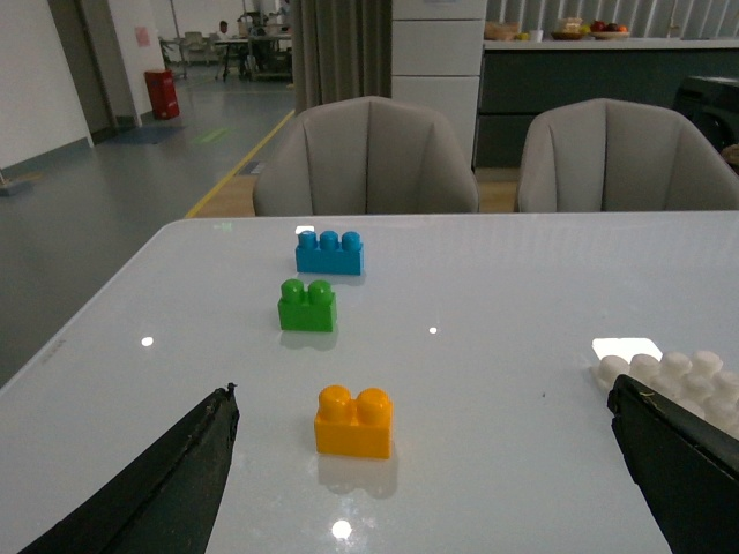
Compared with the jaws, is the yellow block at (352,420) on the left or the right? Left
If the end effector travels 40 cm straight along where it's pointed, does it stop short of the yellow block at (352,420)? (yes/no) No
